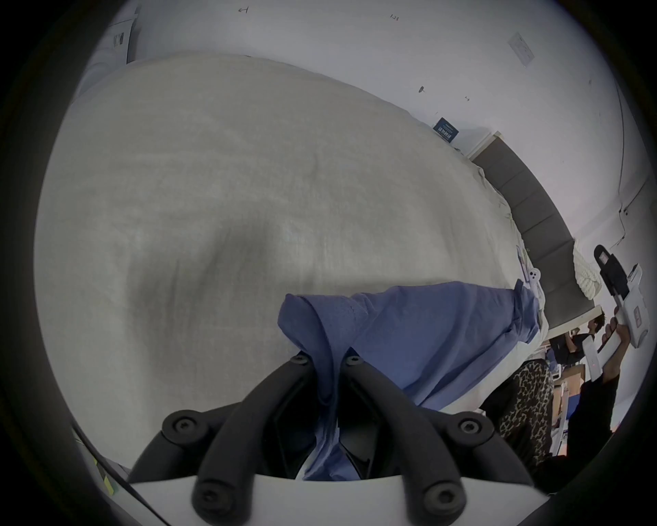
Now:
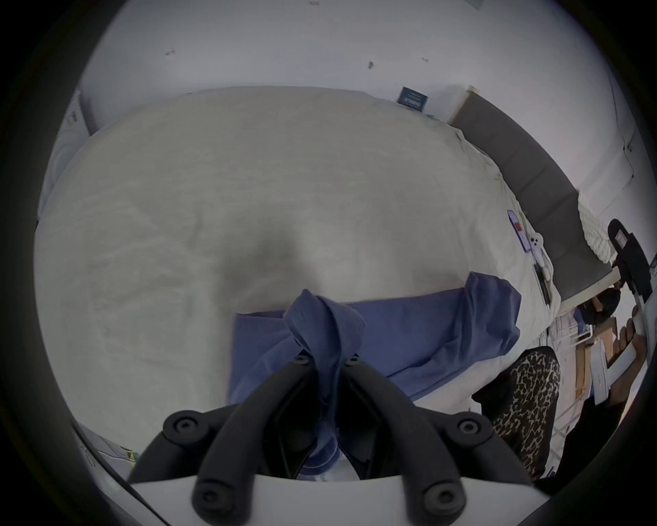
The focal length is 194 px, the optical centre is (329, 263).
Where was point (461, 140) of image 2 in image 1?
[483, 178]
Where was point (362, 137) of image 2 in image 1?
[425, 152]
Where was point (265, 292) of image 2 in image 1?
[399, 254]
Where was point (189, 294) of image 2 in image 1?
[320, 234]
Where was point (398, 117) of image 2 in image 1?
[439, 144]
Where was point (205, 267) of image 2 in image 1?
[337, 211]
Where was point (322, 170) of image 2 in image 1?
[411, 167]
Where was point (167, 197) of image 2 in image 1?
[269, 126]
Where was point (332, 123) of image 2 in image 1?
[401, 131]
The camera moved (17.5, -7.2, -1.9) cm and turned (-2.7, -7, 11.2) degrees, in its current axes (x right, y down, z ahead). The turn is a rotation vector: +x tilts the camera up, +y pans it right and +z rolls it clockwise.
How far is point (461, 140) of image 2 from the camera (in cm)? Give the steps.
Same point in image 1: (483, 178)
Lens distortion: too large to triangulate
Depth by eye ≈ 66.5 cm
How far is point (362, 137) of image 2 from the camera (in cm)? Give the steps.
Same point in image 1: (425, 152)
Lens distortion: too large to triangulate
Depth by eye ≈ 42.9 cm
